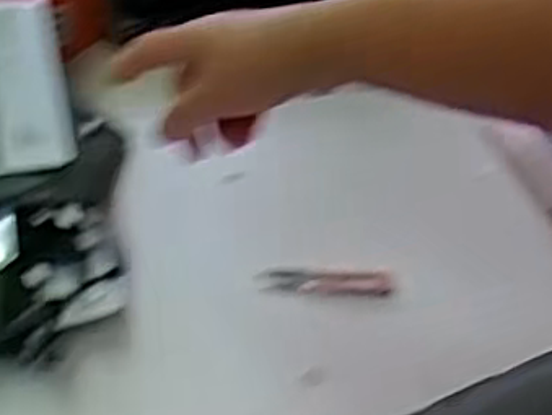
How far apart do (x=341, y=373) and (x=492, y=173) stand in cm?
32.6

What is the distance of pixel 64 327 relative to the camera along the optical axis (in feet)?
2.242

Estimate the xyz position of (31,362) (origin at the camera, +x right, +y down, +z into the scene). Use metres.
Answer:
(-0.166, 0.105, 0.673)

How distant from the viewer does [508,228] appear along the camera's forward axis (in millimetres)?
965

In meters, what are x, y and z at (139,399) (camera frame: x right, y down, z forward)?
(-0.095, 0.134, 0.683)

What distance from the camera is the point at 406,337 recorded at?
2.461 feet

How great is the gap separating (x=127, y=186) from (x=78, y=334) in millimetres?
231

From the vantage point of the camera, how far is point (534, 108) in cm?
51.0

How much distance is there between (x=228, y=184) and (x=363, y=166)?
0.419ft

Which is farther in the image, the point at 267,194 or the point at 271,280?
the point at 267,194

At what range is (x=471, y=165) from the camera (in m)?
0.935

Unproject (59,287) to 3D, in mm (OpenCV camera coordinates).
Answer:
(-157, 58, 721)

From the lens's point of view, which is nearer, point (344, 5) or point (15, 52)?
point (344, 5)

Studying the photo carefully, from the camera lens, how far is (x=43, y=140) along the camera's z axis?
79.9cm

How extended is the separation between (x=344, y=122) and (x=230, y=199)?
0.405 feet

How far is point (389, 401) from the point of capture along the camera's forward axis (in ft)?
2.286

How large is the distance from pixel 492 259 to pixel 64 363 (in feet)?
1.541

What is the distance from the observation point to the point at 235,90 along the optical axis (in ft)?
1.780

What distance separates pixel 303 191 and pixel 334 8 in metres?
0.397

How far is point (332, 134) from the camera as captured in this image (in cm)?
88.5

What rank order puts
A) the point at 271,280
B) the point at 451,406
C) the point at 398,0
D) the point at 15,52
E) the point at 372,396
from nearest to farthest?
the point at 398,0 < the point at 451,406 < the point at 372,396 < the point at 271,280 < the point at 15,52

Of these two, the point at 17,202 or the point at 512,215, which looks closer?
the point at 17,202

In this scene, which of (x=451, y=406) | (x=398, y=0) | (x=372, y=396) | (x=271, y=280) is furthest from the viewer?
(x=271, y=280)
